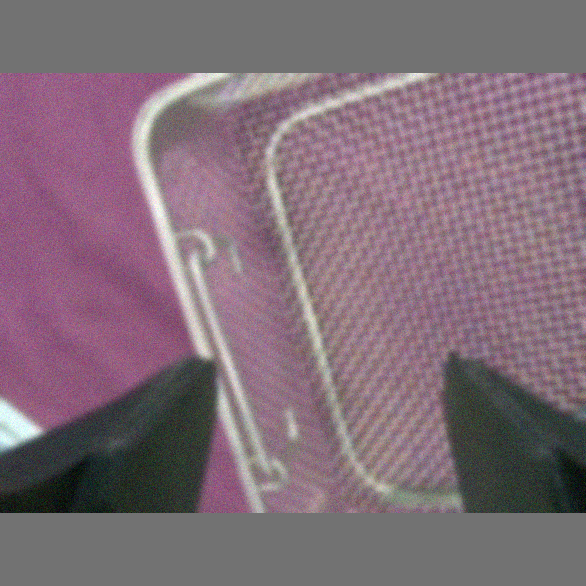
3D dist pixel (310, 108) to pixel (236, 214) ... 0.06 m
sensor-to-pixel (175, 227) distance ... 0.26 m
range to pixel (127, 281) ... 0.37 m
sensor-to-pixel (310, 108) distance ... 0.28 m
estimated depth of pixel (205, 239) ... 0.26 m
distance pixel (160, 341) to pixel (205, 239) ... 0.13 m
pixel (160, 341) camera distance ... 0.37 m
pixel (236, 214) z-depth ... 0.30 m
